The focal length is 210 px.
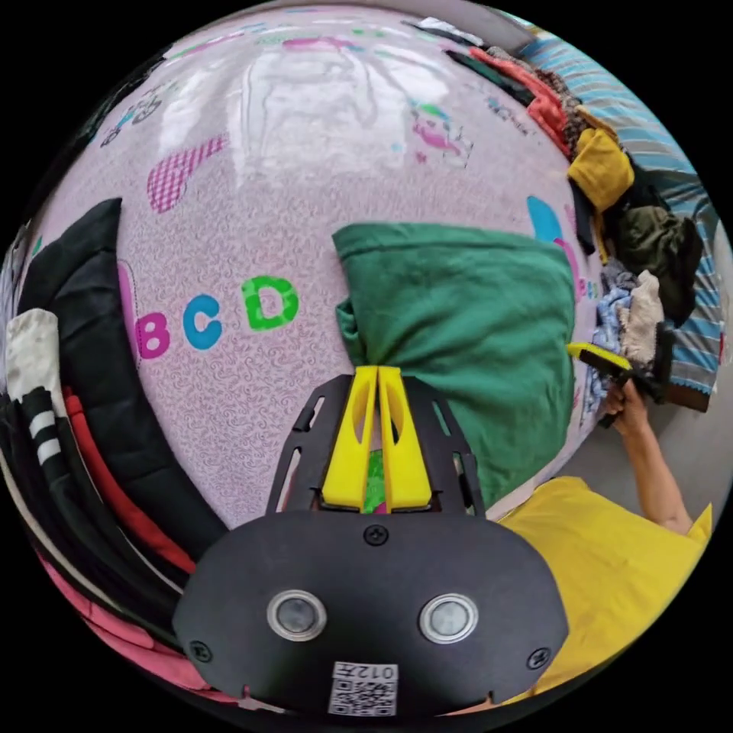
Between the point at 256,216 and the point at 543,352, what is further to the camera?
the point at 543,352

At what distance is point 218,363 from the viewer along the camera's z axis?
13.9 centimetres

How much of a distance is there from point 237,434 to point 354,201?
21.8 centimetres

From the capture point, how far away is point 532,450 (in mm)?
246

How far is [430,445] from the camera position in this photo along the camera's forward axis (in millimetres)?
78

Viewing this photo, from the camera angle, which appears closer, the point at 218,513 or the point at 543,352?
the point at 218,513

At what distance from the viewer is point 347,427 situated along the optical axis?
86 mm

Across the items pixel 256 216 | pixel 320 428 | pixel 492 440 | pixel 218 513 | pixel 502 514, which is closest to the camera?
pixel 320 428

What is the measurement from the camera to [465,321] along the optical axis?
0.606 feet

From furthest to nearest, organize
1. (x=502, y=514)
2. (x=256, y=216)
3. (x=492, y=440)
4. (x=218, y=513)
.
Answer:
(x=502, y=514) → (x=492, y=440) → (x=218, y=513) → (x=256, y=216)

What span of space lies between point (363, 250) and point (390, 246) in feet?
0.074

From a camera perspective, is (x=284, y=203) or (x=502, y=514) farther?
(x=502, y=514)

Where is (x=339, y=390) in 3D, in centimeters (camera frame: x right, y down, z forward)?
(-1.5, 0.8, 10.3)

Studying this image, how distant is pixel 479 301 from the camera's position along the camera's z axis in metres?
0.190

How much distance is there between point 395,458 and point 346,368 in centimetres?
10.6

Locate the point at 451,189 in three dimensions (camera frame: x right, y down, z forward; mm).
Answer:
(89, -201, 173)

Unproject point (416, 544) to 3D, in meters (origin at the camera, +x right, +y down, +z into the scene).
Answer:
(0.012, 0.044, 0.044)

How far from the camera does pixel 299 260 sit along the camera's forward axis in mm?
144

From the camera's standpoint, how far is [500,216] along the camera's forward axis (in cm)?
19.8

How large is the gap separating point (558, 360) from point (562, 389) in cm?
5.1

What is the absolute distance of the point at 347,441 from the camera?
0.262 feet

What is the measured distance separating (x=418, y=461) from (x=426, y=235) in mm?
179

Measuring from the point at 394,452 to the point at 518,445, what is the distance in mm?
254
